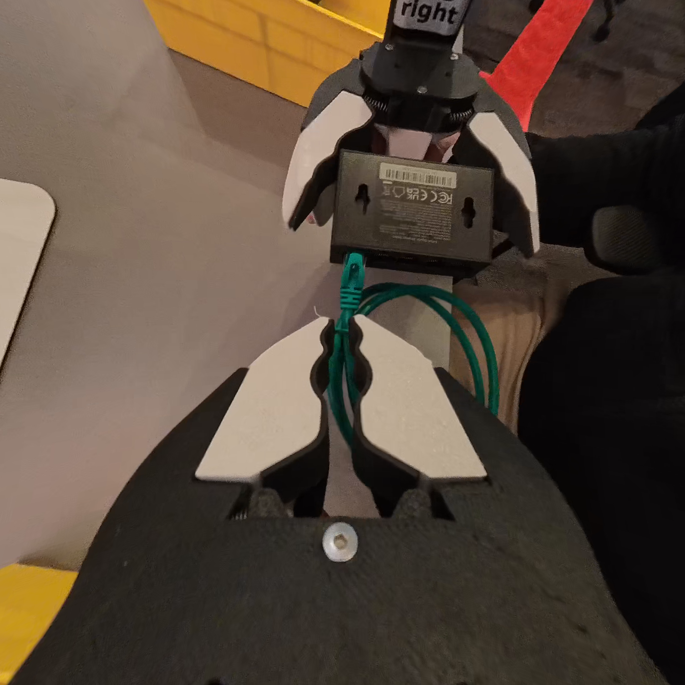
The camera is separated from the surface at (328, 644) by 4 centimeters.
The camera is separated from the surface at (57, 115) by 30 centimeters.
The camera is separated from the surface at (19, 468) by 23 centimeters.
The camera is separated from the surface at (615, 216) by 30 centimeters.
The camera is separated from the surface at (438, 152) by 20 centimeters.
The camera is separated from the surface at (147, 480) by 6 centimeters.
